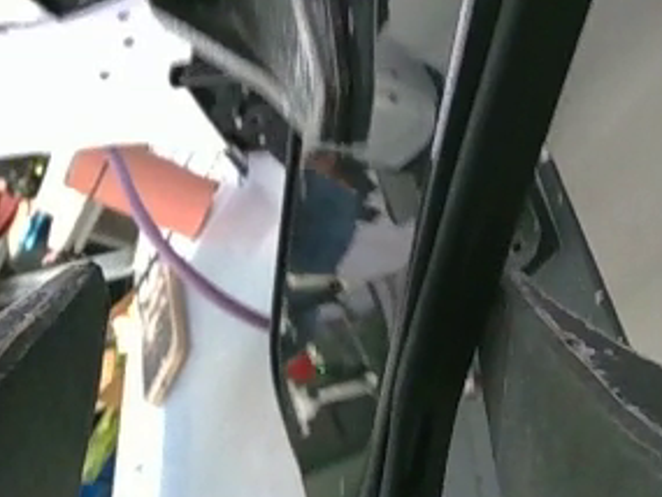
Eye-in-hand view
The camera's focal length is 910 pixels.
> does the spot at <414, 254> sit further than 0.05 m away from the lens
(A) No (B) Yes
(B) Yes
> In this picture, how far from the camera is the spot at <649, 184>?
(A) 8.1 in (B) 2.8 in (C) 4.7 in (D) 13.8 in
(D) 13.8 in
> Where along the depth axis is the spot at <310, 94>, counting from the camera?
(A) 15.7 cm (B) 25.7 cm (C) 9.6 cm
(A) 15.7 cm
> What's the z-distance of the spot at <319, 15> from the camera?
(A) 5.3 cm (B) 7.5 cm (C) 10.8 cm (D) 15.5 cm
(D) 15.5 cm
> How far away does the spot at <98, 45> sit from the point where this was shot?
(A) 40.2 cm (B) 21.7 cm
(A) 40.2 cm
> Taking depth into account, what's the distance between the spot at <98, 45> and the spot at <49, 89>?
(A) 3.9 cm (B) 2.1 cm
(A) 3.9 cm
